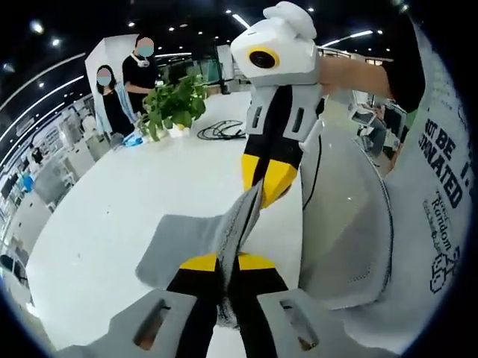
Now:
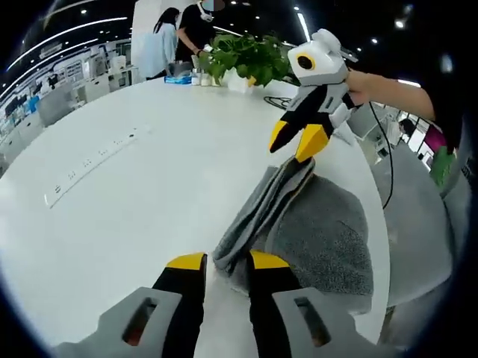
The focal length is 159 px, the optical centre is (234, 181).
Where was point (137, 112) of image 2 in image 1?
[108, 189]
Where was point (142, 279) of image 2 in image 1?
[121, 285]
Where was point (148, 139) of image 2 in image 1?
[116, 212]
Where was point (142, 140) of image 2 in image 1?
[113, 214]
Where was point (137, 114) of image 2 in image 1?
[108, 191]
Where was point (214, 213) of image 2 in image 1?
[145, 250]
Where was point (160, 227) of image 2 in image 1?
[125, 261]
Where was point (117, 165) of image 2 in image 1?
[104, 234]
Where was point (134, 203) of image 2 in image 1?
[114, 253]
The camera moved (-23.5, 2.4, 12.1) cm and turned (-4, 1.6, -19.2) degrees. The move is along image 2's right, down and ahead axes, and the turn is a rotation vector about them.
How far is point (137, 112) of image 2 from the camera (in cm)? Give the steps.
In image 1: (108, 189)
Lens distortion: too large to triangulate
Estimated depth ≈ 36.9 cm
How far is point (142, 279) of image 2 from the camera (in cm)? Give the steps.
In image 1: (121, 285)
Lens distortion: too large to triangulate
Estimated depth ≈ 11.6 cm
